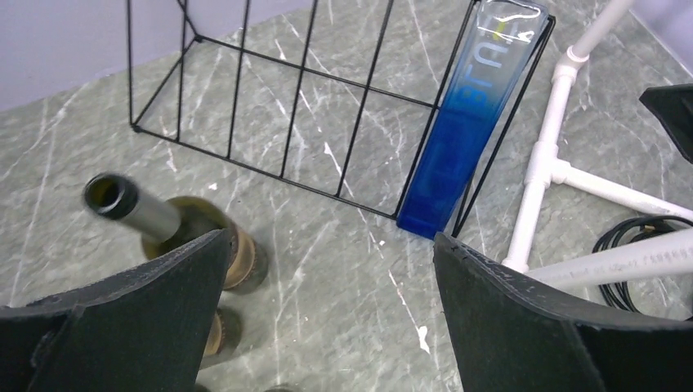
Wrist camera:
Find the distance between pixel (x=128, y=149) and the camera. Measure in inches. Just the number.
21.3
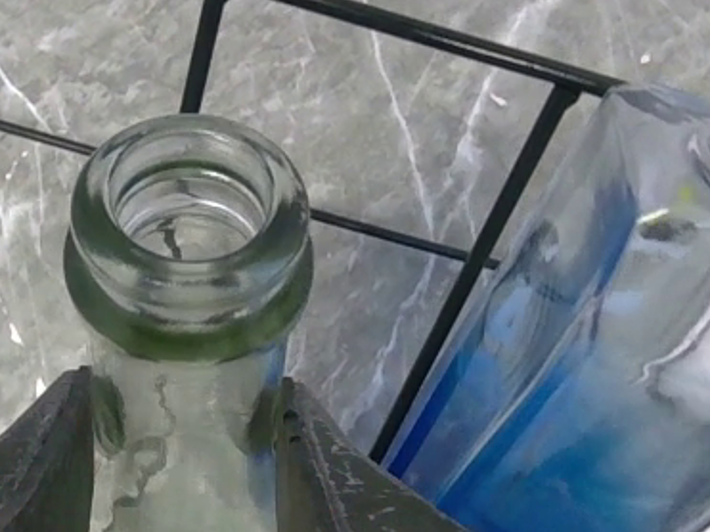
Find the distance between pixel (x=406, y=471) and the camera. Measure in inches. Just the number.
9.7
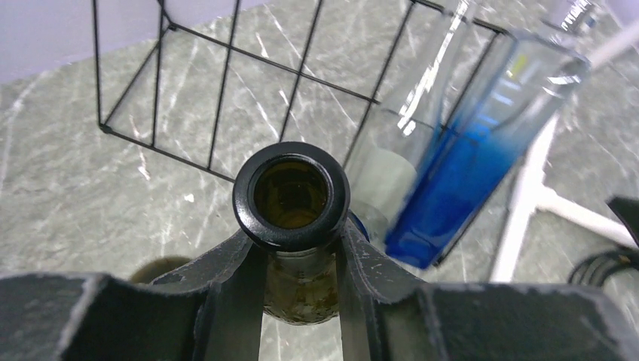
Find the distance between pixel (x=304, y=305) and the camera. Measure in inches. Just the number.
6.1
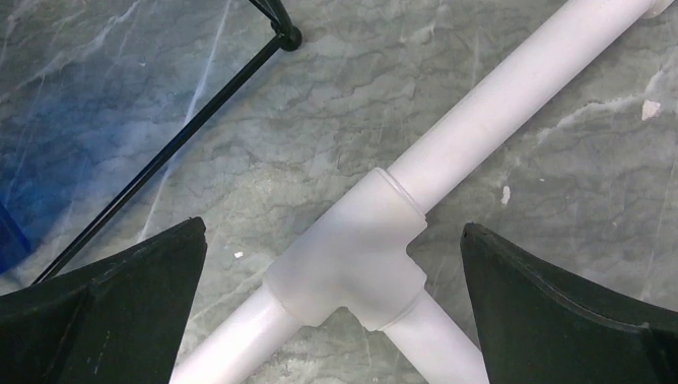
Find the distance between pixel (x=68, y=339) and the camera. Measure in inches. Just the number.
3.1
